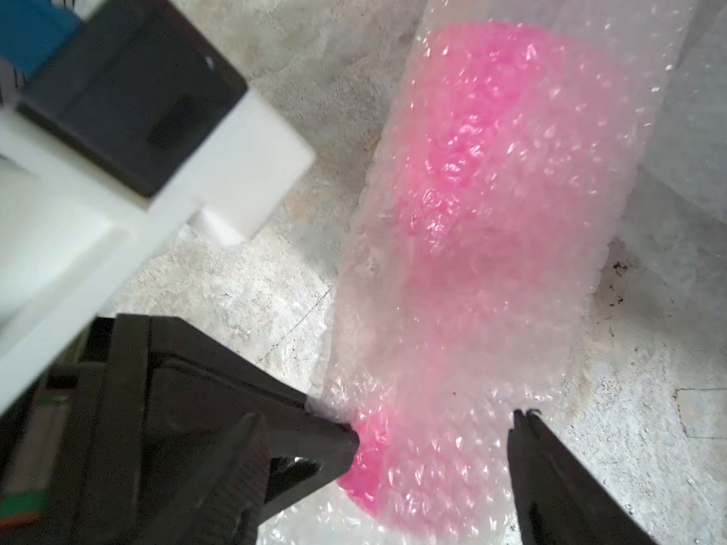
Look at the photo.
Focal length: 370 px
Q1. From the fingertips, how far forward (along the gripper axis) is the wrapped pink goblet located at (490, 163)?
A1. 6.6 centimeters

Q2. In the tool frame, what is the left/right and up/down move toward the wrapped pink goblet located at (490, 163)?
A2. Right 3.9 centimeters; up 4.6 centimeters

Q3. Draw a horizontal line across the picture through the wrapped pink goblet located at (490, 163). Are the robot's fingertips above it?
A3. No

